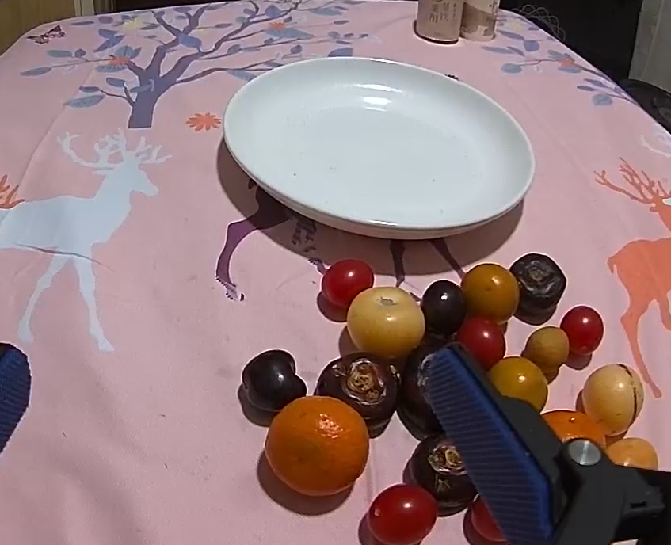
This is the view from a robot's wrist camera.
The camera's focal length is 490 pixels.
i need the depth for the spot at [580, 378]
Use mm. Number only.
272
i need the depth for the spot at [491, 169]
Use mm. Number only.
397
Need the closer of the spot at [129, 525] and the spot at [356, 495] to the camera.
spot at [129, 525]
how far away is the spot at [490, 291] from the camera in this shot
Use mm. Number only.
274
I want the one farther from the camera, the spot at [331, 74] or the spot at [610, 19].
spot at [610, 19]
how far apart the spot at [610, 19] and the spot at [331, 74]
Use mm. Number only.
1574
